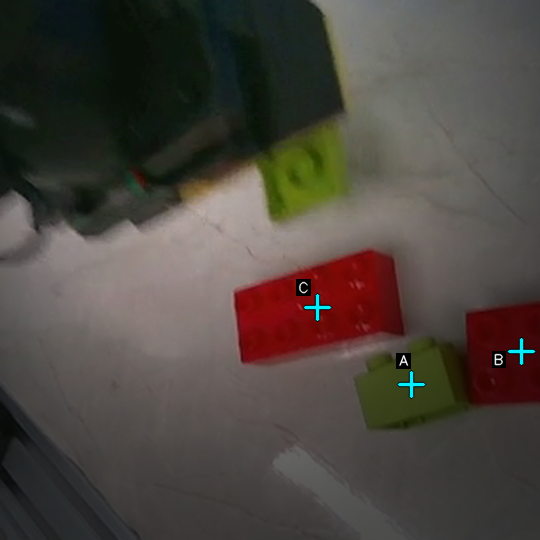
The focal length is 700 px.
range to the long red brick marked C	26.5 cm
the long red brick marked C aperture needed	3.2 cm
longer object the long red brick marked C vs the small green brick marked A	the long red brick
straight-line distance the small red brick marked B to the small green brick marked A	3.4 cm
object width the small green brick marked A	2.2 cm
